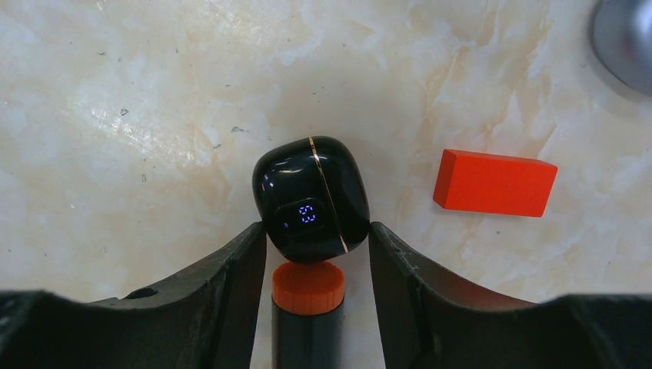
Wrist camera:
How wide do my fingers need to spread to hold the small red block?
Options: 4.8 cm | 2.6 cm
2.6 cm
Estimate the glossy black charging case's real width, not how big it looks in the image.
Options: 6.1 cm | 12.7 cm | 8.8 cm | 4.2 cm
4.2 cm
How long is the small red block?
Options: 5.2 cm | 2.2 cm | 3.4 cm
5.2 cm
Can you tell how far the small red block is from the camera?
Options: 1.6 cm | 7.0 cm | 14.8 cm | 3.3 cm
14.8 cm
